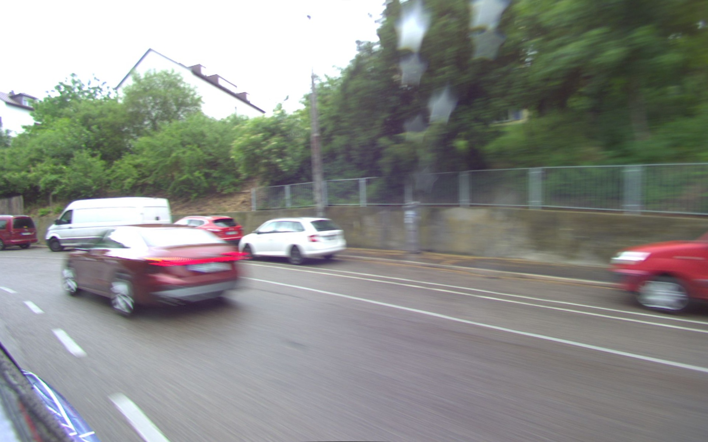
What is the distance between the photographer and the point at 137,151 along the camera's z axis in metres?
25.5

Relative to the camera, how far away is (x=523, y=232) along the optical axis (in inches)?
420

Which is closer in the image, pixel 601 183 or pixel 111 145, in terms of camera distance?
pixel 601 183

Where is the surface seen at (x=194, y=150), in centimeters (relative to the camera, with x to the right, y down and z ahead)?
(-947, -412, 2263)

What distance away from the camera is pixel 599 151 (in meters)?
11.8

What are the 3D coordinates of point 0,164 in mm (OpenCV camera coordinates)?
(-24730, -3836, 26124)

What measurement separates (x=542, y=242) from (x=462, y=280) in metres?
3.50

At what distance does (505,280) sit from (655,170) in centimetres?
564

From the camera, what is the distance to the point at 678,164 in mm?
10016

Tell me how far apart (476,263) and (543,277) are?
7.13 feet

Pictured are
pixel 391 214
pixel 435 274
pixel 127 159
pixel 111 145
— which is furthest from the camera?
pixel 111 145

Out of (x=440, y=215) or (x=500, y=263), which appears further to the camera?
(x=440, y=215)

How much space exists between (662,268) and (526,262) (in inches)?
178

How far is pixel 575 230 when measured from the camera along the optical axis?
9.75m

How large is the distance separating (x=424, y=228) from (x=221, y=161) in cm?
1455

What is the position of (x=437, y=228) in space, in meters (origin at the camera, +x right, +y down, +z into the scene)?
(3.12, 0.28, 12.84)

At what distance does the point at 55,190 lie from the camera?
25.2 m

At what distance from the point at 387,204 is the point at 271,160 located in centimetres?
631

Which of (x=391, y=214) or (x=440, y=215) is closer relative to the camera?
(x=440, y=215)

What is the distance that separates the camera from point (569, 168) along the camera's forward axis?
431 inches

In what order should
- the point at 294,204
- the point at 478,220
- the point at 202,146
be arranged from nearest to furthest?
1. the point at 478,220
2. the point at 294,204
3. the point at 202,146

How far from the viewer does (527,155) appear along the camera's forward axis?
14276 mm

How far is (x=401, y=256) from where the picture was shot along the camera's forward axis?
12.0 meters
